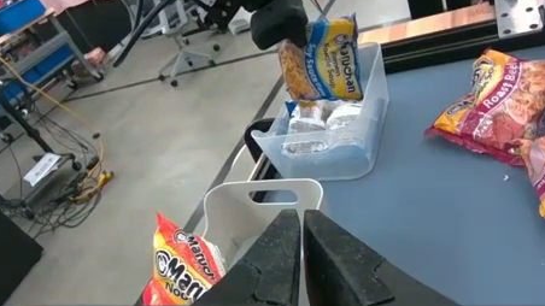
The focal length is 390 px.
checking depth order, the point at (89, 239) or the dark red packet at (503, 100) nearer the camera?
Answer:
The dark red packet at (503, 100).
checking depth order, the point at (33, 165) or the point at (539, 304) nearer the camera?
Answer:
The point at (539, 304).
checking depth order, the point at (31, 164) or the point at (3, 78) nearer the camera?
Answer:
The point at (3, 78).
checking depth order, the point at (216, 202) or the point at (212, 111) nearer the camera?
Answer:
The point at (216, 202).
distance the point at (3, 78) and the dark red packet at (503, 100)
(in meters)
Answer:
3.20 m.
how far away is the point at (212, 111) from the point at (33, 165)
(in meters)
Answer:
1.68 m.
